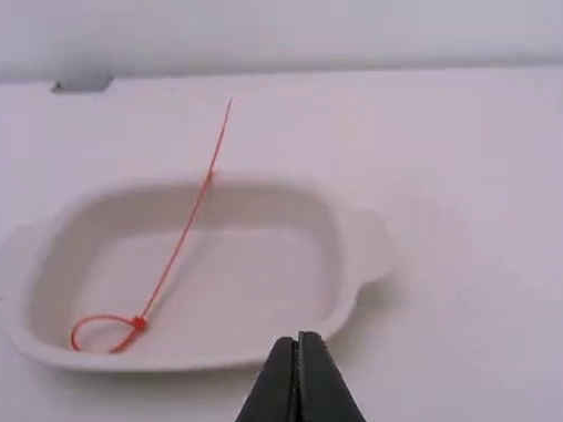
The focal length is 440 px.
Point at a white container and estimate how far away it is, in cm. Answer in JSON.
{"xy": [276, 260], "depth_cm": 30.5}
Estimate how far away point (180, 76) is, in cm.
54.9
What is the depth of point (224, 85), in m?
0.510
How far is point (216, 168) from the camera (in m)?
0.389
